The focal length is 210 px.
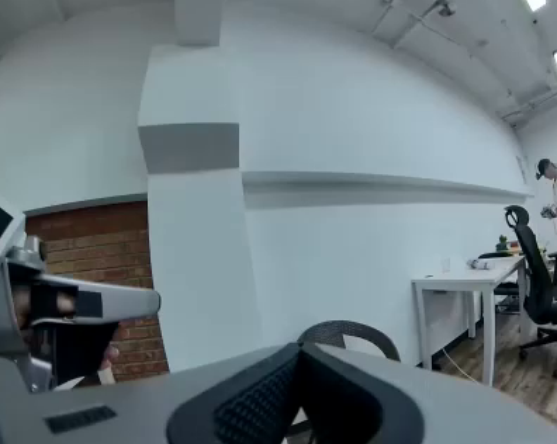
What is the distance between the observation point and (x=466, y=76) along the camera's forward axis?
2002 millimetres

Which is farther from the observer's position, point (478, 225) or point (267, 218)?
point (478, 225)

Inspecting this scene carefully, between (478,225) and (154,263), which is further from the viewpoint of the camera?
(478,225)

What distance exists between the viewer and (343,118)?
126.3cm

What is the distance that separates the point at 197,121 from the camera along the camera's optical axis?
2.667 ft

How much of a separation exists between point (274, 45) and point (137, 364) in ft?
6.880

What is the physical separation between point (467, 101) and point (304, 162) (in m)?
2.900

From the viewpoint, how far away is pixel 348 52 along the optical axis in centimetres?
148.6

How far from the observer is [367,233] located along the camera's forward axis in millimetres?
1295

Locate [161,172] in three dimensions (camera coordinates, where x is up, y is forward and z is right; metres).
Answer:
(0.225, 0.883, -0.518)

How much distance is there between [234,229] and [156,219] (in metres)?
0.330

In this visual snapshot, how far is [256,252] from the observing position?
3.578 feet

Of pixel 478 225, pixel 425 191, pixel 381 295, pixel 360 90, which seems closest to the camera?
pixel 381 295

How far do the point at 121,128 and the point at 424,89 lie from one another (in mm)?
2535

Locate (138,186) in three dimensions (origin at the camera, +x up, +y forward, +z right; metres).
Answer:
(0.171, 0.889, -0.638)

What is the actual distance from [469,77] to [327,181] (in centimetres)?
303.4

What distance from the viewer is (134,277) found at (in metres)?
0.920

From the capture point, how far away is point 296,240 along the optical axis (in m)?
1.159

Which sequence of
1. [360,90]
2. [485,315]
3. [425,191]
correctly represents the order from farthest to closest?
[425,191], [360,90], [485,315]

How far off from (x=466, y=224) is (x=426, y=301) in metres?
1.038

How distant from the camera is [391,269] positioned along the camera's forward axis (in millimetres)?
1286

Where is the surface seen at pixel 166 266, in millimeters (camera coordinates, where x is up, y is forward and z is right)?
(-173, 806, -456)

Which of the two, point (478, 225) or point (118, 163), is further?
point (478, 225)
